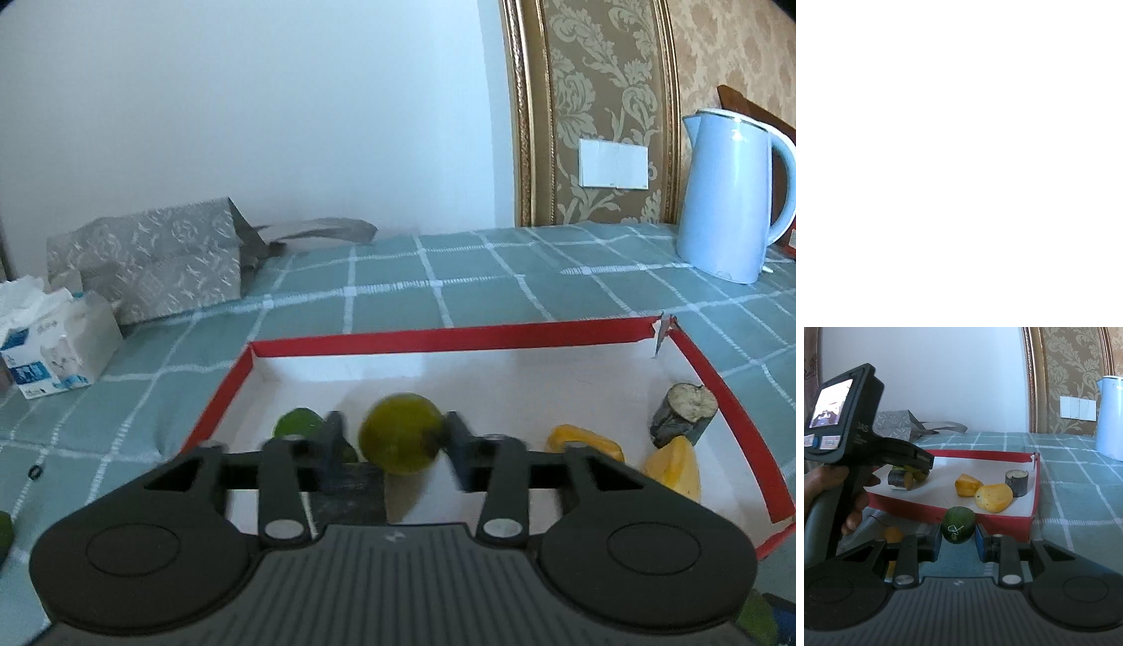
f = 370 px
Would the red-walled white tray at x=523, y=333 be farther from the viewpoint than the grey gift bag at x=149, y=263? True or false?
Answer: False.
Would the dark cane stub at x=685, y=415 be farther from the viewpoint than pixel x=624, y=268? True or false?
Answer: False.
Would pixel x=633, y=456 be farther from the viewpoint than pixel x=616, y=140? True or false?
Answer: False.
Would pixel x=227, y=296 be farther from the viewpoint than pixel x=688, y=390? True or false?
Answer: True.
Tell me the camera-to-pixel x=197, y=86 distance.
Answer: The camera sees pixel x=197, y=86 at a depth of 49.7 centimetres.
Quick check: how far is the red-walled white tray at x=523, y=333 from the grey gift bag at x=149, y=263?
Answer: The 3D distance between the red-walled white tray at x=523, y=333 and the grey gift bag at x=149, y=263 comes to 40.1 centimetres.
